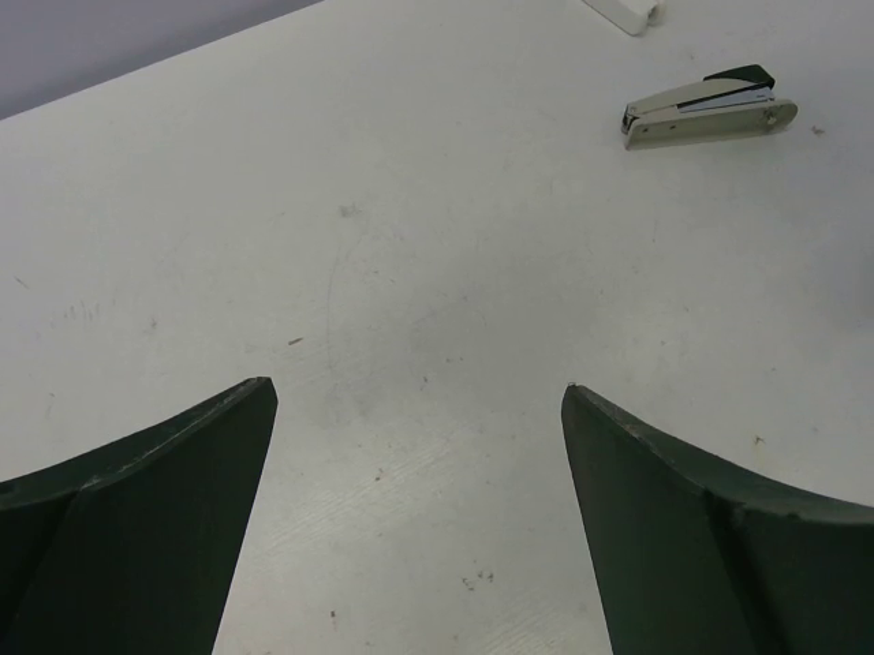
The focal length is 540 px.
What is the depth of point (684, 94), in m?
0.491
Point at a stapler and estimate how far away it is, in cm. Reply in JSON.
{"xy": [732, 105], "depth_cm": 48.8}
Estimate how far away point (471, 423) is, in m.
0.420
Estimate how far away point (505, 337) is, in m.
0.443
